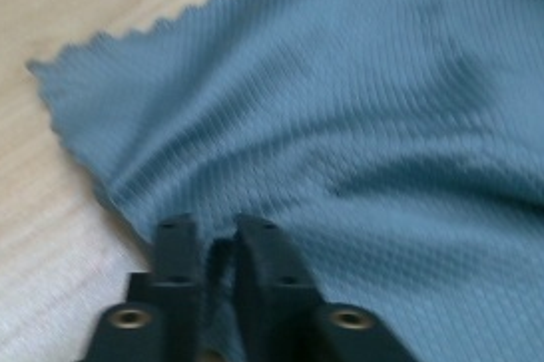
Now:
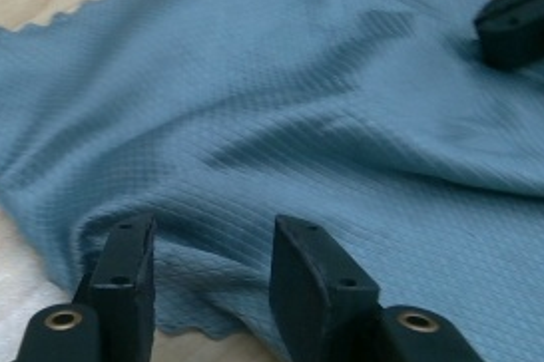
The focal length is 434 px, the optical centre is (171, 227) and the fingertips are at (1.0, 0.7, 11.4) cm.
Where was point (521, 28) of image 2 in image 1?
out of view
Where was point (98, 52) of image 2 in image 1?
[203, 61]
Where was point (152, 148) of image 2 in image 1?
[259, 167]
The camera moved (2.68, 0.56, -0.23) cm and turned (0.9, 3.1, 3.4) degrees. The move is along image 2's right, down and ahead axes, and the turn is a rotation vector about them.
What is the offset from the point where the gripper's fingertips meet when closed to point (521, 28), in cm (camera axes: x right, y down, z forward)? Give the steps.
In image 1: out of view, so can't triangulate
Depth by eye ≈ 15.9 cm
Right of the camera = (x − centre x) × depth ÷ focal length = (521 − 171) × 15.9 ÷ 434 = 12.8 cm
Down from the camera = (y − centre y) × depth ÷ focal length = (28 − 227) × 15.9 ÷ 434 = -7.3 cm
Offset = (right, down, depth) − fingertips = (12.8, -7.3, 15.9) − (1.0, 0.7, 11.4) = (11.8, -8.0, 4.5) cm
Between the fingers? no
